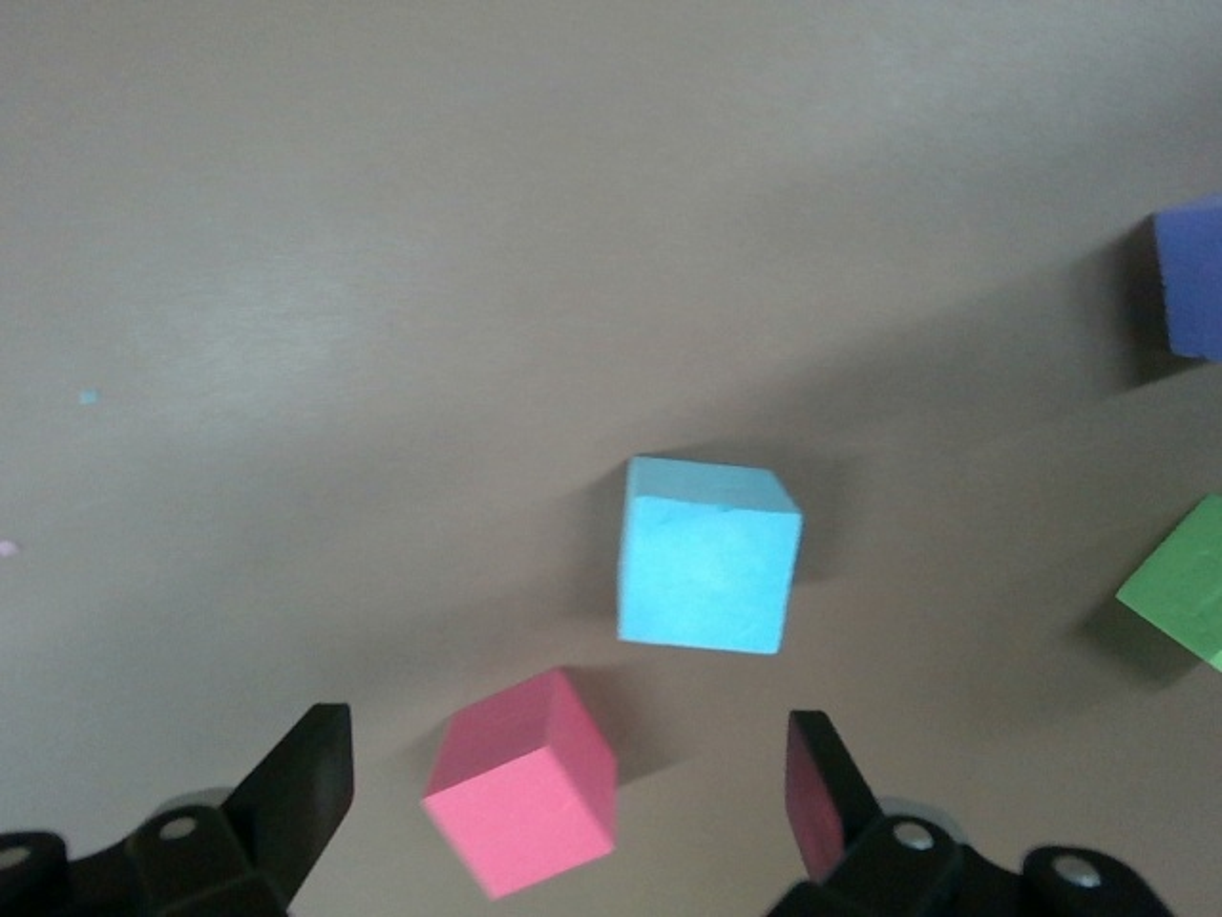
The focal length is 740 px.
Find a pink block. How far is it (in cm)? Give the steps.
Position in the image: (520, 797)
Endpoints: (482, 702), (560, 872)
Size in pixels = √((560 - 482)² + (872 - 702)²) = 187 px
Actual size ≈ 8.1 cm
Distance = focal length × actual size / size in pixels = 740 × 8.1 / 187 = 32.1 cm
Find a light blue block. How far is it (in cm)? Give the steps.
Position in the image: (711, 530)
Endpoints: (620, 547), (793, 564)
Size in pixels = √((793 - 620)² + (564 - 547)²) = 174 px
Actual size ≈ 6.3 cm
Distance = focal length × actual size / size in pixels = 740 × 6.3 / 174 = 26.8 cm
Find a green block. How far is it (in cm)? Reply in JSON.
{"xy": [1173, 591], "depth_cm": 31.3}
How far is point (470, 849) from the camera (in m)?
0.314
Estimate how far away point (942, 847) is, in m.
0.102
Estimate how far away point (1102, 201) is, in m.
0.291
